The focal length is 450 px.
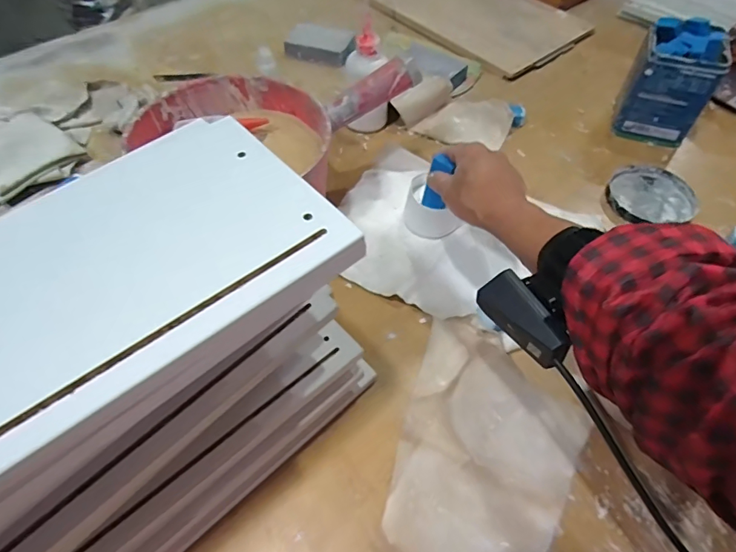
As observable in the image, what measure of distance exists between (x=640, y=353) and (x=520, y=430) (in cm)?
17.1

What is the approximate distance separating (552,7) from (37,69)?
0.859m

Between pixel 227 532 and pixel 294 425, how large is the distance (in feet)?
0.303

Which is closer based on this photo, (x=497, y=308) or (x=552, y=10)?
(x=497, y=308)

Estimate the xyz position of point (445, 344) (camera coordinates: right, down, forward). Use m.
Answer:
(0.071, 0.062, 0.416)

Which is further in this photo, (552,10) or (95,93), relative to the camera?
(552,10)

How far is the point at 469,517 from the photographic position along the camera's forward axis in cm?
34.5

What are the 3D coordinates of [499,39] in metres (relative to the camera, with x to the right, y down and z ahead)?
(0.215, -0.390, 0.745)

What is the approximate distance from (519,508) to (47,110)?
726 millimetres

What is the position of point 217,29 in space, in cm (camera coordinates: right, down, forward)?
(-26.4, -43.3, 79.5)

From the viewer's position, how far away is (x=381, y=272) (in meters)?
0.481

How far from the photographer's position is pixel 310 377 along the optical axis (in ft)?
1.157

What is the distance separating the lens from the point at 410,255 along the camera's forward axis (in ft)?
1.628

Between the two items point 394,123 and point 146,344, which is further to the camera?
point 394,123

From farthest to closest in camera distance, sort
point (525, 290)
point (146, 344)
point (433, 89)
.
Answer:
point (433, 89), point (525, 290), point (146, 344)

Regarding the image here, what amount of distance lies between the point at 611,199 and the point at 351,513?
453 mm

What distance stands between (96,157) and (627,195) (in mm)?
680

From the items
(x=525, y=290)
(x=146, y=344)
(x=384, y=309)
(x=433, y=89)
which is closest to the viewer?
(x=146, y=344)

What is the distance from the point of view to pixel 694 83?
538 millimetres

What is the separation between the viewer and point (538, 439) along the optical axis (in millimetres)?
381

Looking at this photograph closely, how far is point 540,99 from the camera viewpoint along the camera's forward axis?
0.675 metres

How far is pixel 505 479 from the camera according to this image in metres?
0.361

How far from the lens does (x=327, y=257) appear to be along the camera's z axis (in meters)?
0.230
